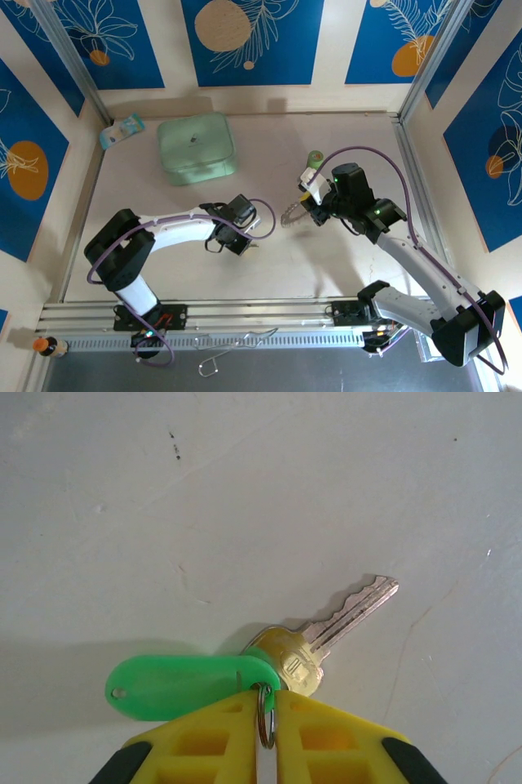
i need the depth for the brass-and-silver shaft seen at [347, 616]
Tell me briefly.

Roughly 9.6 centimetres.

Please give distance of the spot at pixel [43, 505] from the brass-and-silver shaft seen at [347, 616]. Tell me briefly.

They're about 8.7 centimetres apart.

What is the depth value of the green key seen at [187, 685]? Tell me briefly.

I'd say 9.0 centimetres.

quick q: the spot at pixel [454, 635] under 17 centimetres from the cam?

yes

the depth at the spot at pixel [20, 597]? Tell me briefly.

Around 8.4 centimetres.

